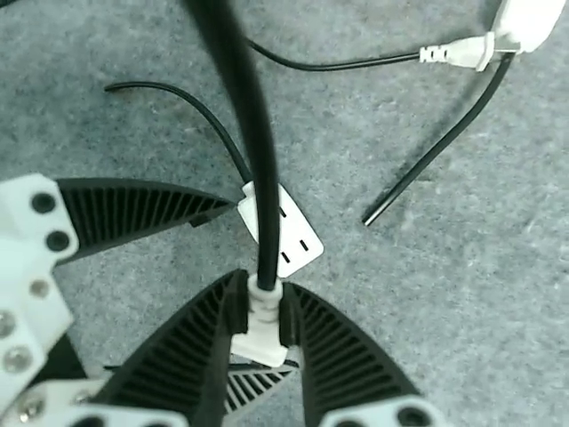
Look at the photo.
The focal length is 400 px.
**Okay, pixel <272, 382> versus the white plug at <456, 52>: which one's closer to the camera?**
pixel <272, 382>

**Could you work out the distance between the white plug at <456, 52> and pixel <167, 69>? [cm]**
17.4

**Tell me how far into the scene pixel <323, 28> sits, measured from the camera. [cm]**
25.0

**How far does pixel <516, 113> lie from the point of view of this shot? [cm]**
23.5

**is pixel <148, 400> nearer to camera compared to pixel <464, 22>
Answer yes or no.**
yes

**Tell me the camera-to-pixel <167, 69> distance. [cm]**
25.3

